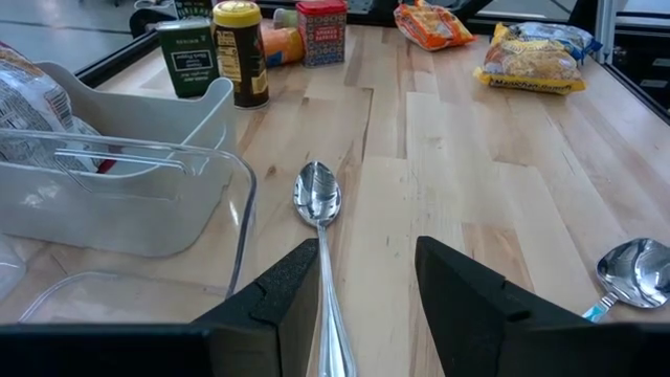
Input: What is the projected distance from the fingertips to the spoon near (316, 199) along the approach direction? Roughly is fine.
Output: 0.16 metres
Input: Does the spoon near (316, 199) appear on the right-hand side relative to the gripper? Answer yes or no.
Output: no
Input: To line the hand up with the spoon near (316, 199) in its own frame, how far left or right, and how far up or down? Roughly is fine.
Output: 0.03 metres left, 0.04 metres down
